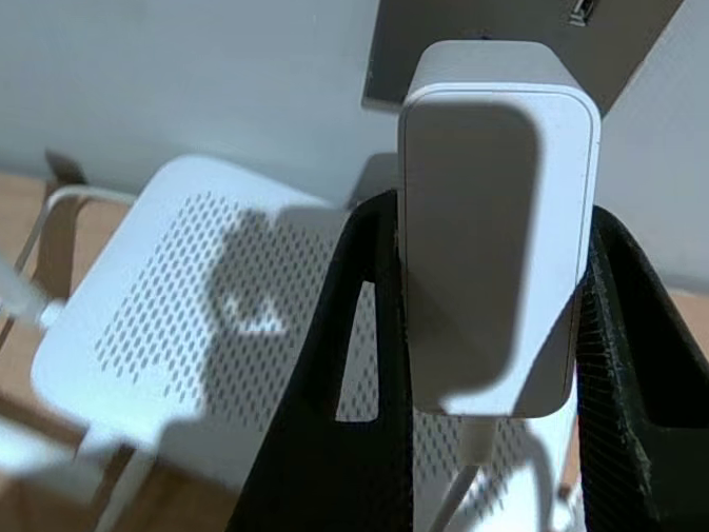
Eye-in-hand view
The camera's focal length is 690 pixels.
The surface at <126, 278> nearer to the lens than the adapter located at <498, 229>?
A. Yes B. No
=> B
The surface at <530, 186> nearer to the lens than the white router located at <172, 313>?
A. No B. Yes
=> B
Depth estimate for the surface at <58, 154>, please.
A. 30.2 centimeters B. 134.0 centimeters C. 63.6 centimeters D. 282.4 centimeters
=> A
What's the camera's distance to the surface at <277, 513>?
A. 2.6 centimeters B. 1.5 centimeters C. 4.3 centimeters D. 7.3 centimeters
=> D
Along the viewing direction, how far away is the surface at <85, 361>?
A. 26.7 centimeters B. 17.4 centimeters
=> A
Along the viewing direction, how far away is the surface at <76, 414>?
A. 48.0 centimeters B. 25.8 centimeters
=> B
